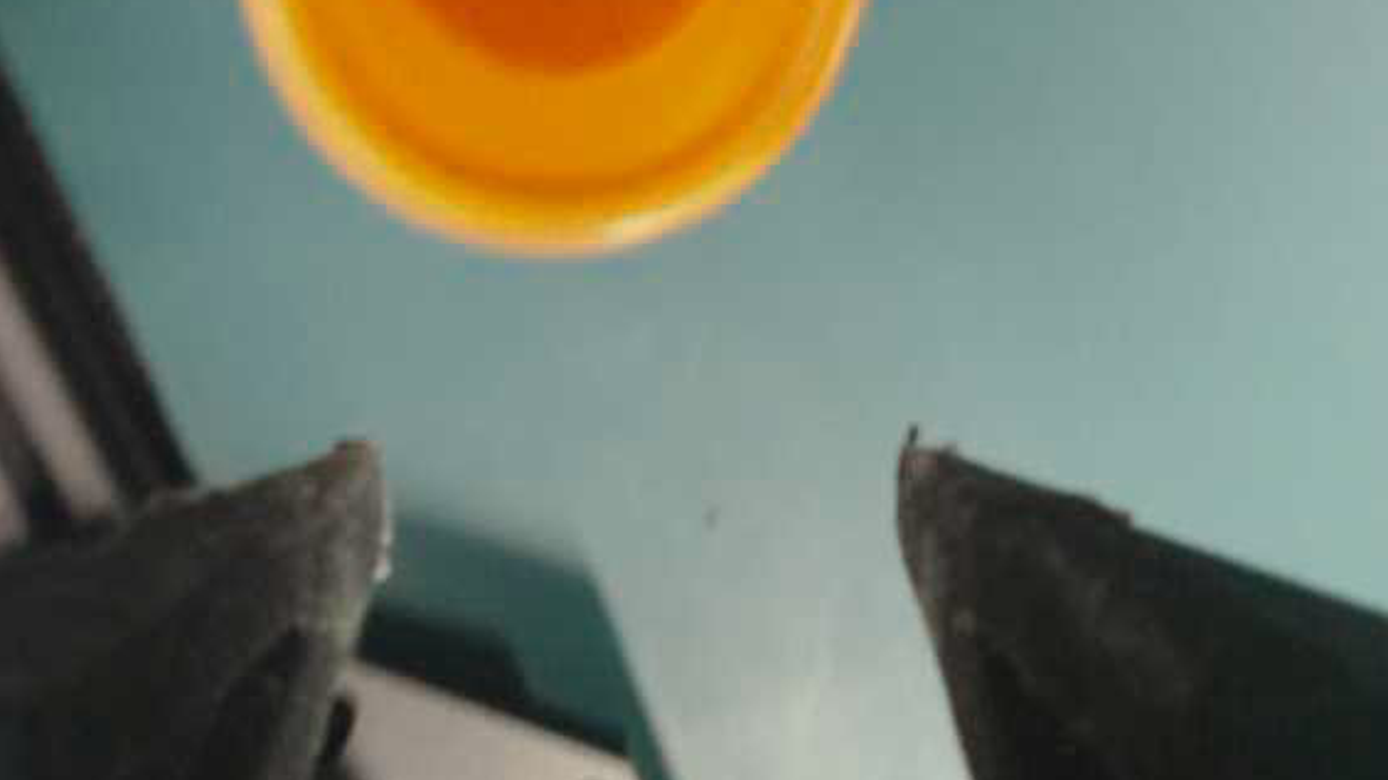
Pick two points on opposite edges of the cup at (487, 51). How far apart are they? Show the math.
Real size ≈ 5.8 cm
Endpoints: (259, 51), (845, 51)
Size in the image = 845 - 259 = 586 px
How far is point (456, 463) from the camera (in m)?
0.24
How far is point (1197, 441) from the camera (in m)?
0.24
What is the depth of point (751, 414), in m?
0.24
